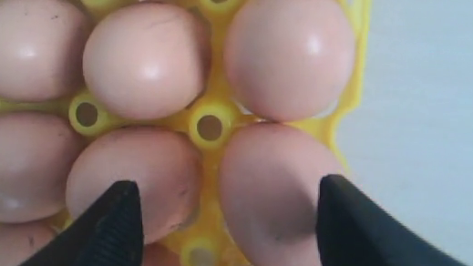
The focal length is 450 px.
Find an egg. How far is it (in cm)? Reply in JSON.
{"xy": [290, 45], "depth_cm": 13.2}
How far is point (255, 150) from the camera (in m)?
0.144
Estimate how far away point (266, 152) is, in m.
0.142
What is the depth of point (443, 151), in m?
0.193
